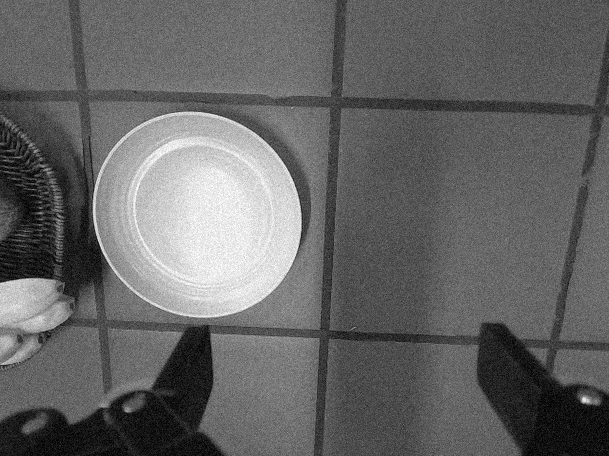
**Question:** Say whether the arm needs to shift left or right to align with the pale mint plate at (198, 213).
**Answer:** Left.

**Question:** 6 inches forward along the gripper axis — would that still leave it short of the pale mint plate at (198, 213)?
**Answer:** Yep.

